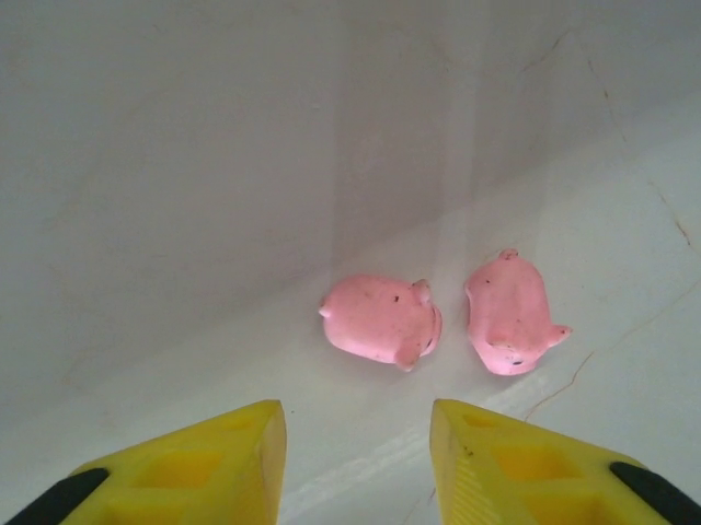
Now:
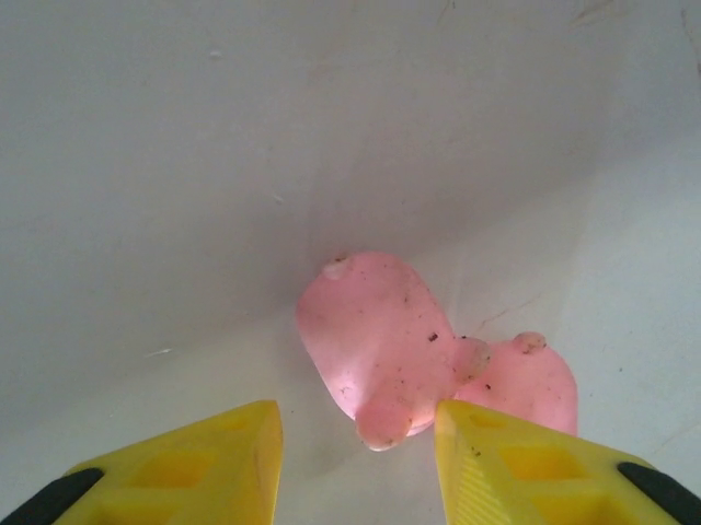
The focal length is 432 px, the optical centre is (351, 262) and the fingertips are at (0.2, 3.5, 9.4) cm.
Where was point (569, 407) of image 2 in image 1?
[539, 288]
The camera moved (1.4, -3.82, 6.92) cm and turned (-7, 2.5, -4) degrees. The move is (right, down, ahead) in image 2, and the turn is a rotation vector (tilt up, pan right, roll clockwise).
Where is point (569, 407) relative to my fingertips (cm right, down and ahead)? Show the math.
Match in image 1: (539, 288)
Lens distortion: small
Corrected for the turn = (539, 288) rotated by (7, -2.5, 4) degrees = (516, 247)
Disparity in y = 247 − 407 = -160 px
Pixels from centre = 247 − 262 = -15 px
Depth = (focal length × move down − pixels from centre × move ahead) / disparity = (432 × (-3.82) − (-15) × 6.92) / (-160) = (-1650.24 − (-103.8)) / (-160) = -1546.44 / (-160) = 9.7 cm
Right of the camera = (x − centre x) × depth / focal length = (569 − 351) × 9.7 / 432 = 4.9 cm
Down from the camera = (y − centre y) × depth / focal length = (407 − 262) × 9.7 / 432 = 3.3 cm
From the fingertips = (right, down, depth) − fingertips = (4.9, 3.3, 9.7) − (0.2, 3.5, 9.4) = (4.7, -0.2, 0.3) cm
Would the fingertips close on that exact spot? maybe
